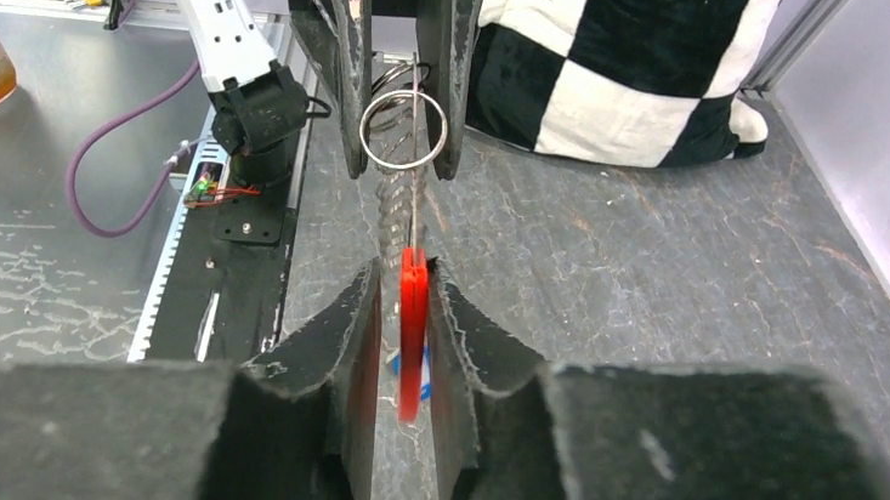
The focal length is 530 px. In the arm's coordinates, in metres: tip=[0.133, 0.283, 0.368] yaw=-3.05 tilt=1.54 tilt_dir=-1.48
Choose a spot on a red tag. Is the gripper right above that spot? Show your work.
Red tag: at (413, 261)
Spot straight below the gripper: (349, 492)
Gap right in the image ≈ 0.000 m
Gap up in the image ≈ -0.007 m (as if seen from straight overhead; perspective puts the point's pixel above the landing spot)
Image right, in the arm's axes = (cos(yaw), sin(yaw)) = (cos(-3.05), sin(-3.05)) = (-0.996, -0.091)
Image up, in the arm's axes = (-sin(yaw), cos(yaw)) = (0.091, -0.996)
Move = gap right · image right + gap up · image up = 0.000 · (-0.996, -0.091) + (-0.007) · (0.091, -0.996) = (-0.001, 0.007) m
New position = tip + move = (0.133, 0.283) + (-0.001, 0.007) = (0.132, 0.290) m
Length of the move = √((-0.001)² + 0.007²) = 0.007 m
Lined up (within 0.02 m)? 0.007 < 0.02, so yes
